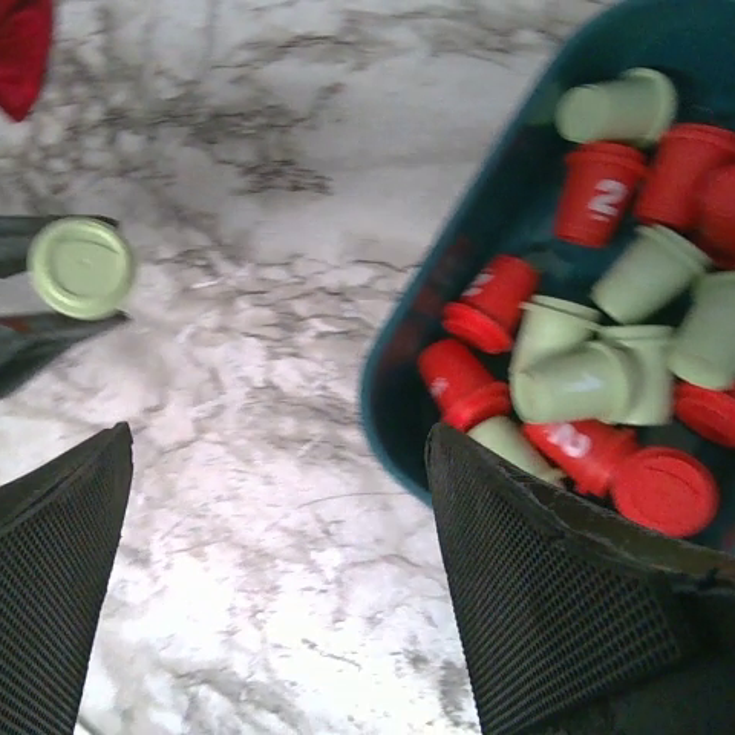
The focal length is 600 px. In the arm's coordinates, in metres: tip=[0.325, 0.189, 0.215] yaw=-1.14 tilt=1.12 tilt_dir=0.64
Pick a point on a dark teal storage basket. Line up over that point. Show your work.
Dark teal storage basket: at (711, 45)
Spot straight below the gripper: (397, 465)
Gap right in the image ≈ 0.143 m
Gap up in the image ≈ 0.177 m
Image right, in the arm's axes = (cos(yaw), sin(yaw)) = (cos(-1.14), sin(-1.14)) = (0.418, -0.909)
Image up, in the arm's axes = (-sin(yaw), cos(yaw)) = (0.909, 0.418)
Move = gap right * image right + gap up * image up = 0.143 * (0.418, -0.909) + 0.177 * (0.909, 0.418) = (0.221, -0.056) m
Goal = tip + move = (0.325, 0.189) + (0.221, -0.056) = (0.546, 0.133) m
Distance to move = sqrt(0.221^2 + (-0.056)^2) = 0.228 m
Lined up to begin with (within 0.02 m)? 0.228 >= 0.02, so no
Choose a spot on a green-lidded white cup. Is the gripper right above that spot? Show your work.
Green-lidded white cup: at (729, 325)
Spot straight below the gripper: (397, 465)
Gap right in the image ≈ 0.134 m
Gap up in the image ≈ 0.052 m
Image right, in the arm's axes = (cos(yaw), sin(yaw)) = (cos(-1.14), sin(-1.14)) = (0.418, -0.909)
Image up, in the arm's axes = (-sin(yaw), cos(yaw)) = (0.909, 0.418)
Move = gap right * image right + gap up * image up = 0.134 * (0.418, -0.909) + 0.052 * (0.909, 0.418) = (0.103, -0.100) m
Goal = tip + move = (0.325, 0.189) + (0.103, -0.100) = (0.428, 0.089) m
Distance to move = sqrt(0.103^2 + (-0.100)^2) = 0.144 m
Lined up (within 0.02 m)? 0.144 >= 0.02, so no
